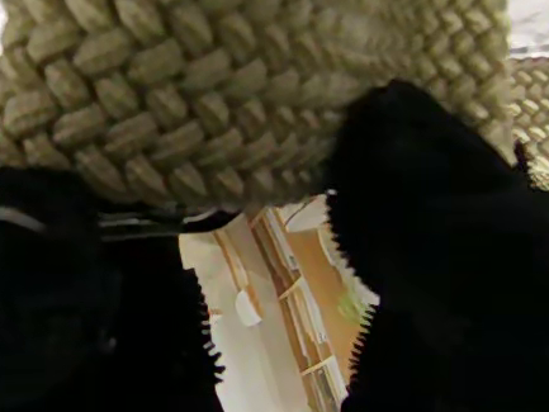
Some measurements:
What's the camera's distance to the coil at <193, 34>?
~7.3 centimeters
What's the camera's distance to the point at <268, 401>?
~93.5 centimeters
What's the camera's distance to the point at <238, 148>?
~7.9 centimeters
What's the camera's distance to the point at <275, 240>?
~108.5 centimeters
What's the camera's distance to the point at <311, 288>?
~112.4 centimeters
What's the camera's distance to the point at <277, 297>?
~103.3 centimeters
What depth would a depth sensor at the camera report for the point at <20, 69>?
~7.3 centimeters
